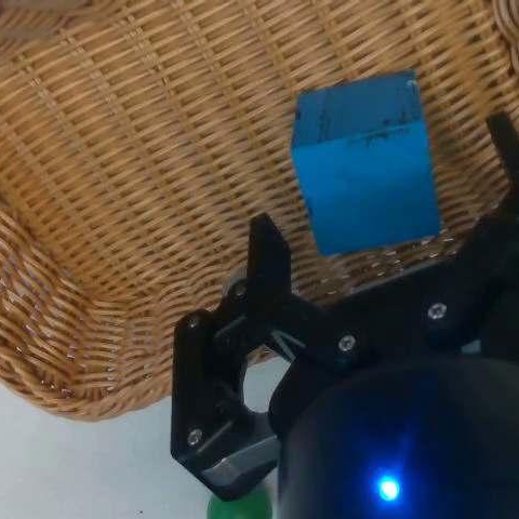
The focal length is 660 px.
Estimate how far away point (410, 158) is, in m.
0.237
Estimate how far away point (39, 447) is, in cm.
44.0
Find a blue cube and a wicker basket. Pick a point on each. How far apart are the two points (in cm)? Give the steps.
Blue cube: at (364, 163), depth ≈ 23.9 cm
Wicker basket: at (117, 216), depth ≈ 31.9 cm
Offset in the image plane ≈ 11.3 cm
Depth offset = 31.9 - 23.9 = 8.0 cm
Distance = sqrt(offset in the image plane^2 + depth offset^2) = sqrt(11.3^2 + 8.0^2) = 13.8 cm
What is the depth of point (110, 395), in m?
0.319
